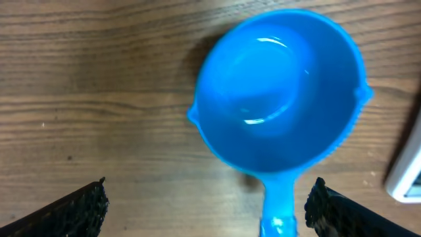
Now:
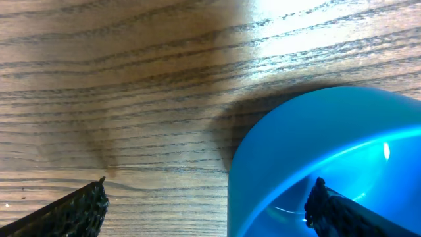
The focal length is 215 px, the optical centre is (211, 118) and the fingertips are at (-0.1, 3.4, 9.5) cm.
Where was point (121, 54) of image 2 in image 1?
[130, 6]
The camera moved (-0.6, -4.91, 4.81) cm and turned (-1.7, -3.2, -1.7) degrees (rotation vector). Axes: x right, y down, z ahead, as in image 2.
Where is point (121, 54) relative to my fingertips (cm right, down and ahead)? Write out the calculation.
In image 1: (130, 6)
Lens distortion: small
With the camera's turn undone = (130, 6) rotated by (1.7, 3.2, 1.7) degrees = (146, -2)
Shift in y = -2 - 54 = -56 px
Pixels from centre = -2 - 118 = -120 px
Depth = (focal length × move down - pixels from centre × move ahead) / shift = (215 × (-4.91) - (-120) × 4.81) / (-56) = (-1055.65 - (-577.2)) / (-56) = -478.45 / (-56) = 8.5 cm
Right of the camera = (x - centre x) × depth / focal length = (121 - 211) × 8.5 / 215 = -3.6 cm
Down from the camera = (y - centre y) × depth / focal length = (54 - 118) × 8.5 / 215 = -2.5 cm
Offset = (right, down, depth) - fingertips = (-3.6, -2.5, 8.5) - (-0.1, 3.4, 9.5) = (-3.5, -5.9, -1.0) cm
Is that point where the fingertips would close? no
